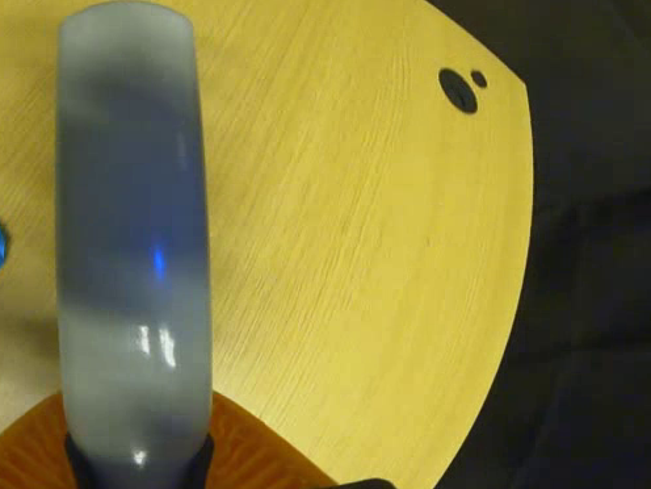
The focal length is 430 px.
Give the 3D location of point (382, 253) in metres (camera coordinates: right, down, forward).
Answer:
(0.043, 0.007, 0.314)

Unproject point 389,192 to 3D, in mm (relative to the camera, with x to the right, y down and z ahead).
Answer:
(51, -43, 325)

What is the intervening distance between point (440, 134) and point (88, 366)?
0.362 metres

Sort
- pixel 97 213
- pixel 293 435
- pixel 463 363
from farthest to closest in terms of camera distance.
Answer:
pixel 463 363 > pixel 293 435 > pixel 97 213

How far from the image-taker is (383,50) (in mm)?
359

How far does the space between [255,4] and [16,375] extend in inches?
13.63

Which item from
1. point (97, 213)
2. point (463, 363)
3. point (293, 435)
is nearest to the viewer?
point (97, 213)

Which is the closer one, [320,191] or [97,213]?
[97,213]

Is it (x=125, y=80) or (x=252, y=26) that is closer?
(x=125, y=80)

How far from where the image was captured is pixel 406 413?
314mm

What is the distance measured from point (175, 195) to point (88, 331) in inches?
1.64

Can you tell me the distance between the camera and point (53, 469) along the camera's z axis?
0.243 ft

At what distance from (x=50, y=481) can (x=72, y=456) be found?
0.49 inches

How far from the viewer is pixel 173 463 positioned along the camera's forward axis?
0.089 m

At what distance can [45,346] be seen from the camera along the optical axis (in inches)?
6.96

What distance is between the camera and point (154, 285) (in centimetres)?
8.7

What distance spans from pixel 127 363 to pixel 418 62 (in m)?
0.403

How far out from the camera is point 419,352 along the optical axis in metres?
0.327

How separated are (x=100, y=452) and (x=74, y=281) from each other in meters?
0.050

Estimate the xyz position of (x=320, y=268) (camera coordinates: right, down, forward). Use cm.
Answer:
(-0.3, 1.8, 28.2)

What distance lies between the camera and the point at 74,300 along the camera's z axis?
0.084 meters

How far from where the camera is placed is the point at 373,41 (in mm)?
355
